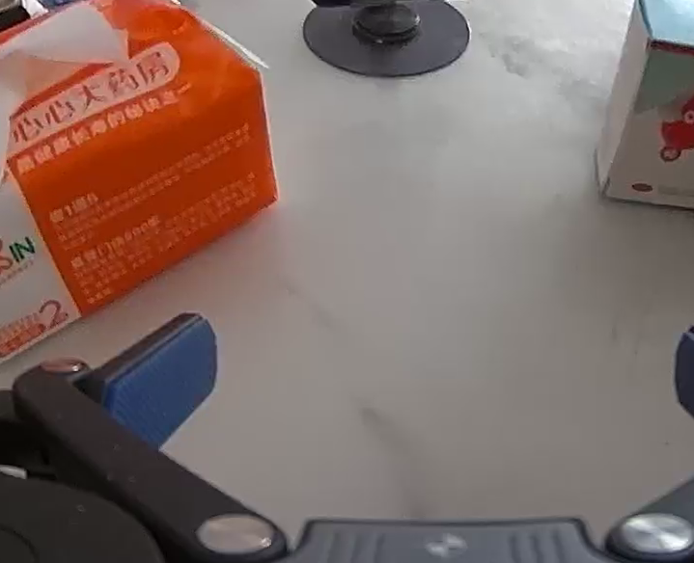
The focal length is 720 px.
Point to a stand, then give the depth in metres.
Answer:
[387, 40], 0.343 metres

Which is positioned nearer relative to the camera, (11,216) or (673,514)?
(673,514)

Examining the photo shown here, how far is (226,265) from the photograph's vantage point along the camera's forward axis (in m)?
0.26

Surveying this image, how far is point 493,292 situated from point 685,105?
97 millimetres

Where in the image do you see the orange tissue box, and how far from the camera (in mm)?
(85,150), 199 mm

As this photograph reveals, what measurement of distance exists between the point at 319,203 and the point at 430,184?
0.147ft

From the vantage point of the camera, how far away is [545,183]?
0.28 meters

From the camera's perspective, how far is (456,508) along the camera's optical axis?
0.656 feet

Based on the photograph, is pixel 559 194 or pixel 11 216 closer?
pixel 11 216

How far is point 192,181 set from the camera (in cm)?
23.3

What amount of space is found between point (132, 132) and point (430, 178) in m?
0.13

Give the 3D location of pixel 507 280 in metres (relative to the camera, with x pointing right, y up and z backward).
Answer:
(0.056, 0.000, -0.252)

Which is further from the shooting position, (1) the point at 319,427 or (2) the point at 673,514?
(1) the point at 319,427

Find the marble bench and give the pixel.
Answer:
(442, 218)

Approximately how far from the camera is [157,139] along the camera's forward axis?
8.35 inches

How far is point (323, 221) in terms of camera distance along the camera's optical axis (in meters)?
0.27

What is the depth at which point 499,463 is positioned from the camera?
208 mm

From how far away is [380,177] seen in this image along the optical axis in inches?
11.24

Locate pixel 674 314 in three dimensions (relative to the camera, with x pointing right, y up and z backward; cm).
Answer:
(11.6, -1.5, -24.0)

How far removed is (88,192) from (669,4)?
0.21 metres
